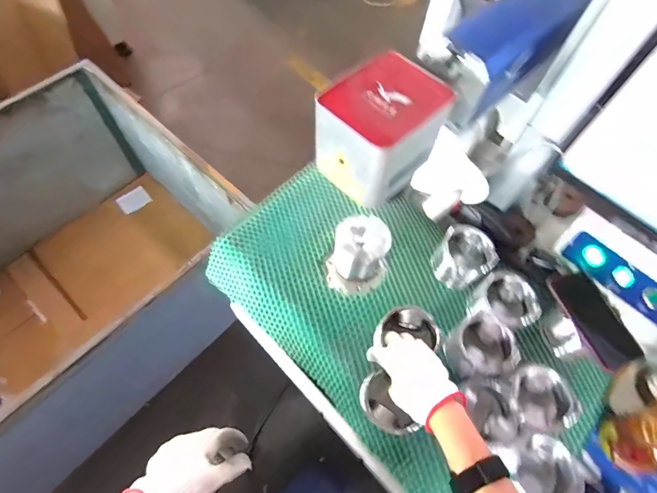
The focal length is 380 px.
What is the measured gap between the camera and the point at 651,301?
702 millimetres

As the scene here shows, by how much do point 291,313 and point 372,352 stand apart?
190 millimetres

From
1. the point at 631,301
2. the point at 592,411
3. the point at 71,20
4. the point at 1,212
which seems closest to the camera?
the point at 592,411

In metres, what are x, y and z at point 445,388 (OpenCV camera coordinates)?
(0.154, 0.186, 0.500)

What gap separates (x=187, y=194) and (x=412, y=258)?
2.480 ft

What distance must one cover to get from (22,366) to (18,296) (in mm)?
238

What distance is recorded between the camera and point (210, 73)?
210.8 centimetres

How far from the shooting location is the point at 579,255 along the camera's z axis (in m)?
0.76

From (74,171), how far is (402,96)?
1345mm

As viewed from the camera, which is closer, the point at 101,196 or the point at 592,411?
the point at 592,411

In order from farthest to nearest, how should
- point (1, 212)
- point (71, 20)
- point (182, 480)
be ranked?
point (71, 20), point (1, 212), point (182, 480)

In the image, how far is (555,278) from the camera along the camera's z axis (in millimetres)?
654

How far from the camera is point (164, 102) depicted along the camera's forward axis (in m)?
2.04

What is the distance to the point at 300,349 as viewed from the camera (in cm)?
69.8

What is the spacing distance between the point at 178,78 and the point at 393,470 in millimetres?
2163

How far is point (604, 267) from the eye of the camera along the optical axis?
742 millimetres

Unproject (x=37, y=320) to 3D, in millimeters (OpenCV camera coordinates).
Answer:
(-982, 250, 1269)

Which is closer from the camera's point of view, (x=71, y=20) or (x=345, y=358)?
(x=345, y=358)

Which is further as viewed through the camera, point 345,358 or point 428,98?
point 345,358

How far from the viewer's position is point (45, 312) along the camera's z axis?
4.218ft

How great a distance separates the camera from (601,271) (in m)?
0.74

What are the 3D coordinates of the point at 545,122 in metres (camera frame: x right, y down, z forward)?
(0.324, -0.185, 0.569)

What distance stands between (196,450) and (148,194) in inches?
47.73
